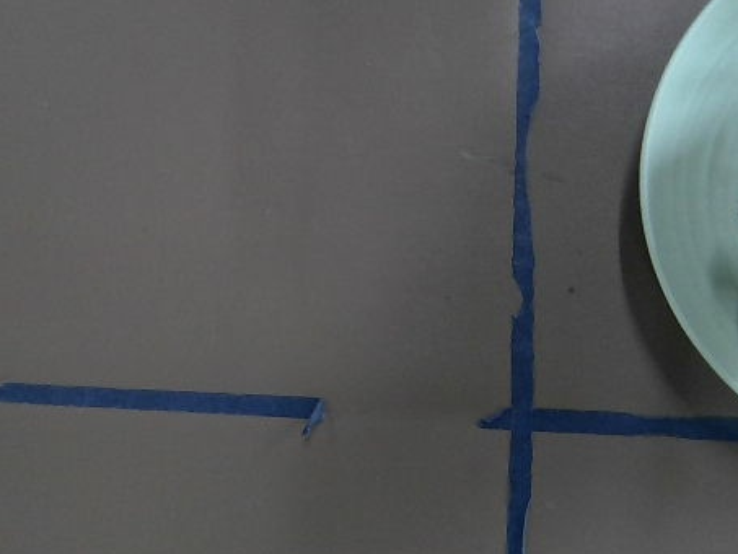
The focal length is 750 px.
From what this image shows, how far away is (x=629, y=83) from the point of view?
335mm

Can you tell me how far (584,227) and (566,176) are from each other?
2.4cm

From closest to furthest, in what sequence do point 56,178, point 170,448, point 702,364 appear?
1. point 702,364
2. point 170,448
3. point 56,178

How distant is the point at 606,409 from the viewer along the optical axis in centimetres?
32.5

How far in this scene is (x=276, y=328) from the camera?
36.1cm

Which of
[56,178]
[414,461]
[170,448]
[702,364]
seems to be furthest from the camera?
[56,178]

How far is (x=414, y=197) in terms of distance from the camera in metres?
0.352

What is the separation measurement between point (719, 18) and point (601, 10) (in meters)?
0.055

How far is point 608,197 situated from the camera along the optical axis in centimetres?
33.2

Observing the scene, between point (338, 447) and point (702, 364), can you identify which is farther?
point (338, 447)

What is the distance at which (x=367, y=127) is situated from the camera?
1.182 feet

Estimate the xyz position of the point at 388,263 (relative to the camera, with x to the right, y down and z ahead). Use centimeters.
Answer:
(0.9, -0.7, 35.2)

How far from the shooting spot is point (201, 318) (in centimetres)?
37.0

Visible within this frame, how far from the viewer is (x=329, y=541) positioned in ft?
1.135

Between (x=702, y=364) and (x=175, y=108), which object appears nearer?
(x=702, y=364)

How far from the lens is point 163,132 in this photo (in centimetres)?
38.3

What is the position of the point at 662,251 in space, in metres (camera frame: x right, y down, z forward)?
(0.119, -0.010, 0.302)

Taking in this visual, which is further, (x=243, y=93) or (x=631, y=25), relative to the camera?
(x=243, y=93)

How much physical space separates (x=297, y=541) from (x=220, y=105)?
0.214 meters

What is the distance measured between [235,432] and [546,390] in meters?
0.147

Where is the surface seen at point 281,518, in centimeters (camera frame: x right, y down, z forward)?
(-4.1, 11.2, 35.2)

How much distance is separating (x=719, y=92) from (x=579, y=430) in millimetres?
156

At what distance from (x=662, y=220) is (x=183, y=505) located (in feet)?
0.831
